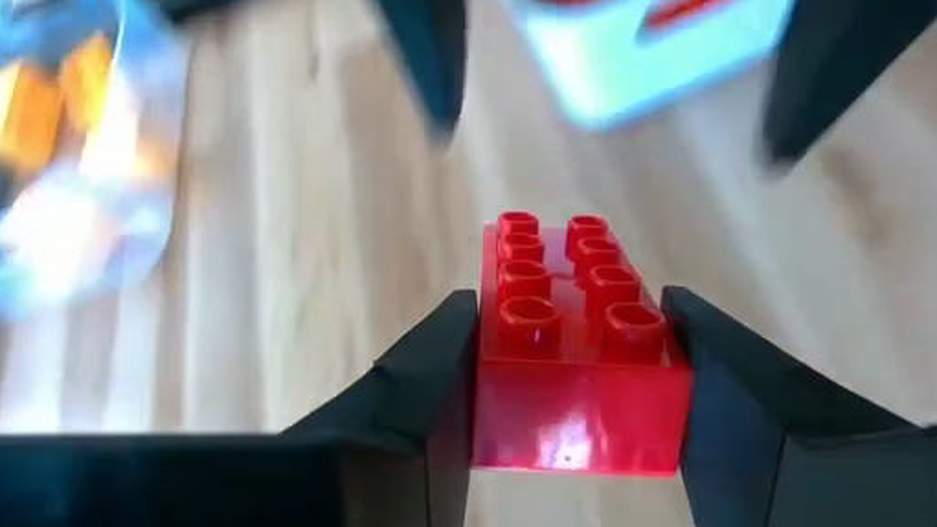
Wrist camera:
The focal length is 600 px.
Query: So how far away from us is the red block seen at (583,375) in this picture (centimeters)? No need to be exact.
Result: Approximately 8 cm
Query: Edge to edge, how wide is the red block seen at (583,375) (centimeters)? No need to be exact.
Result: Approximately 3 cm
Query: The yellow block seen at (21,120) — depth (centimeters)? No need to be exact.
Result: Approximately 37 cm
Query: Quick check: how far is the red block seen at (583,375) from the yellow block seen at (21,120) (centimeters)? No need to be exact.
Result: Approximately 44 cm
